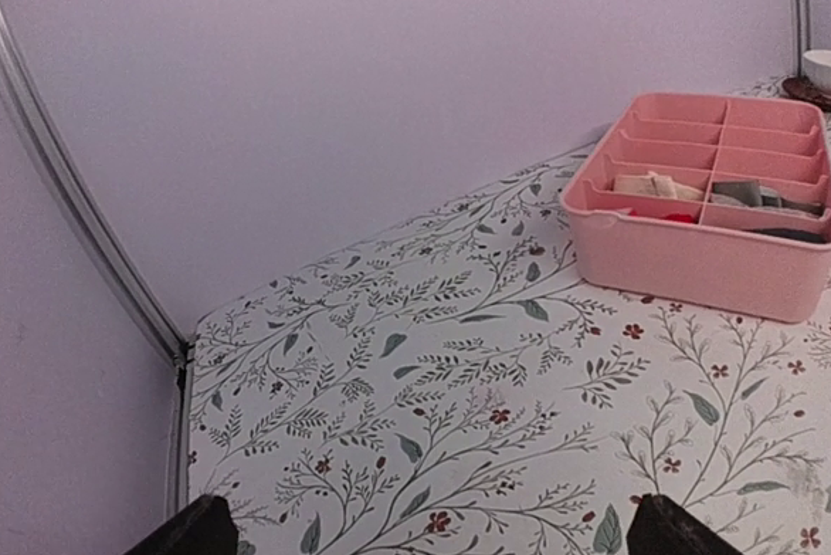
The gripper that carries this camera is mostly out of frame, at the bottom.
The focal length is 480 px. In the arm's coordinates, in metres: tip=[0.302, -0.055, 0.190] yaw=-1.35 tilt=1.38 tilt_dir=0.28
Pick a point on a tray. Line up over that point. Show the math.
Tray: at (691, 256)
Spot straight below the gripper: below the picture
Offset right in the picture ~ 0.167 m
Offset up in the picture ~ 0.235 m
Picture right, in the arm's axes = (cos(yaw), sin(yaw)) = (cos(-1.35), sin(-1.35)) = (0.219, -0.976)
Picture up, in the arm's axes = (-sin(yaw), cos(yaw)) = (0.976, 0.219)
Move = offset right * picture right + offset up * picture up = 0.167 * (0.219, -0.976) + 0.235 * (0.976, 0.219) = (0.266, -0.112) m
Goal = tip + move = (0.302, -0.055) + (0.266, -0.112) = (0.568, -0.167) m
Length of the move = sqrt(0.266**2 + (-0.112)**2) = 0.289 m
Lined up before the move (within 0.02 m)? 0.289 >= 0.02, so no
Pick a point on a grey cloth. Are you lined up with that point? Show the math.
Grey cloth: at (755, 195)
Spot straight below the gripper: below the picture
Offset right in the picture ~ 0.260 m
Offset up in the picture ~ 0.291 m
Picture right, in the arm's axes = (cos(yaw), sin(yaw)) = (cos(-1.35), sin(-1.35)) = (0.219, -0.976)
Picture up, in the arm's axes = (-sin(yaw), cos(yaw)) = (0.976, 0.219)
Move = offset right * picture right + offset up * picture up = 0.260 * (0.219, -0.976) + 0.291 * (0.976, 0.219) = (0.341, -0.190) m
Goal = tip + move = (0.302, -0.055) + (0.341, -0.190) = (0.643, -0.245) m
Length of the move = sqrt(0.341**2 + (-0.190)**2) = 0.390 m
Lined up (within 0.02 m)? 0.390 >= 0.02, so no
